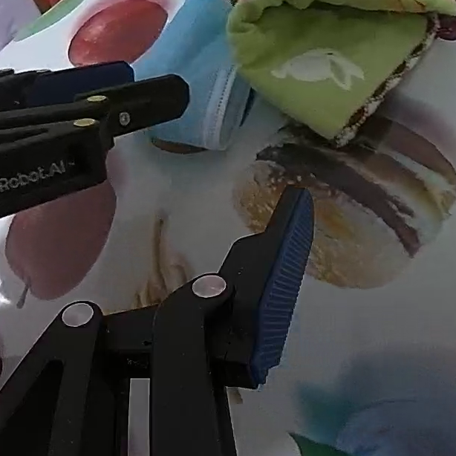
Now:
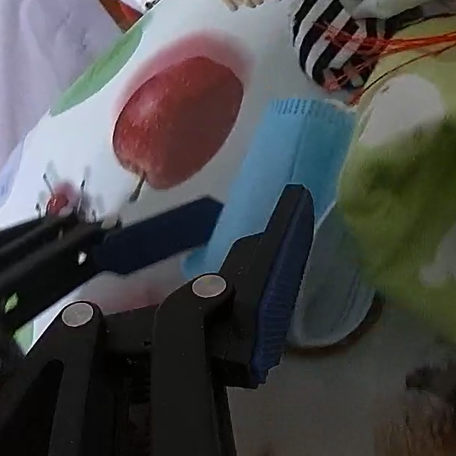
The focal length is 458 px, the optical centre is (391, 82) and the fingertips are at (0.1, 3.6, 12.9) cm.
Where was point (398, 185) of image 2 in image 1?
[259, 20]
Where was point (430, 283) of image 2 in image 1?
[276, 76]
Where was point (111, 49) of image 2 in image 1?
out of view
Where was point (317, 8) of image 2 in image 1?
out of view
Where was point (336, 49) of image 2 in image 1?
out of view
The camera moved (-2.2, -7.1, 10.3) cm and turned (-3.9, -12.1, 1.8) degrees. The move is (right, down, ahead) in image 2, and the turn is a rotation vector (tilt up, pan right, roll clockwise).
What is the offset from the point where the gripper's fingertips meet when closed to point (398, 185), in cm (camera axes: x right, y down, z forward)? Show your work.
Same point in image 1: (259, 20)
Lens distortion: small
With the camera's turn undone = (259, 20) rotated by (3.9, 12.1, -1.8) degrees = (356, -7)
Shift in y = -7 - 185 = -192 px
Pixels from centre = -7 - 82 = -89 px
Depth = (focal length · move down - pixels from centre · move ahead) / shift = (458 · (-7.1) - (-89) · 10.3) / (-192) = (-3251.8 - (-916.7)) / (-192) = -2335.1 / (-192) = 12.2 cm
Right of the camera = (x - centre x) · depth / focal length = (398 - 391) · 12.2 / 458 = 0.2 cm
Down from the camera = (y - centre y) · depth / focal length = (185 - 82) · 12.2 / 458 = 2.7 cm
Offset = (right, down, depth) - fingertips = (0.2, 2.7, 12.2) - (0.1, 3.6, 12.9) = (0.1, -0.9, -0.7) cm
Would closing now pinch that exact spot? maybe
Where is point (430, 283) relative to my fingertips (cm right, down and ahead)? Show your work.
Same point in image 1: (276, 76)
Lens distortion: large, but it mostly cancels out here
With the camera's turn undone = (276, 76) rotated by (3.9, 12.1, -1.8) degrees = (374, 47)
Shift in y = 47 - 283 = -236 px
Pixels from centre = 47 - 82 = -35 px
Depth = (focal length · move down - pixels from centre · move ahead) / shift = (458 · (-7.1) - (-35) · 10.3) / (-236) = (-3251.8 - (-360.5)) / (-236) = -2891.3 / (-236) = 12.3 cm
Right of the camera ≈ 1.1 cm
Down from the camera ≈ 5.7 cm
Offset = (right, down, depth) - fingertips = (1.1, 5.7, 12.3) - (0.1, 3.6, 12.9) = (1.0, 2.1, -0.6) cm
Would closing now pinch that exact spot? no
